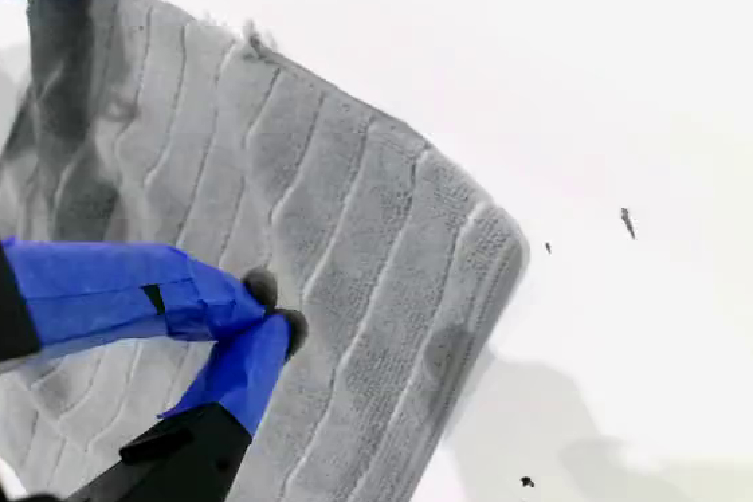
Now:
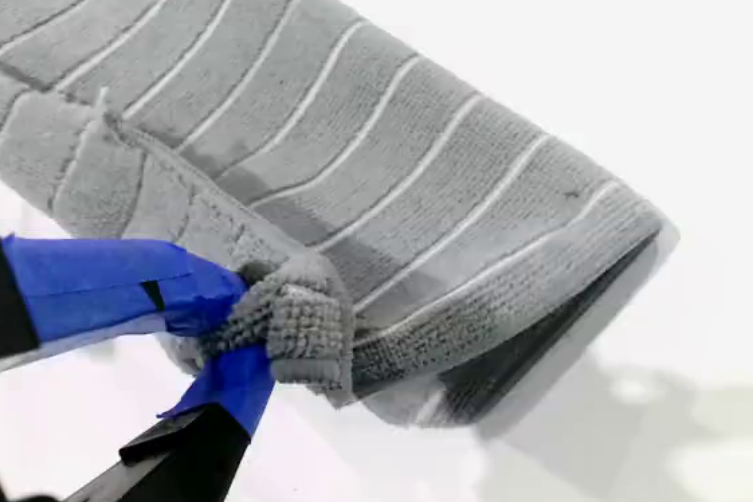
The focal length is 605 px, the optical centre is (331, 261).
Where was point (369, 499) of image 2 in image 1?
out of view
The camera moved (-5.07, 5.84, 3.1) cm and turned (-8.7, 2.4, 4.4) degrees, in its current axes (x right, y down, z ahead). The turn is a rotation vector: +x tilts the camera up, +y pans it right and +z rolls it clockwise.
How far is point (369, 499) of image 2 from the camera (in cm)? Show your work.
Same point in image 1: out of view, so can't triangulate
Depth by eye ~ 22.7 cm
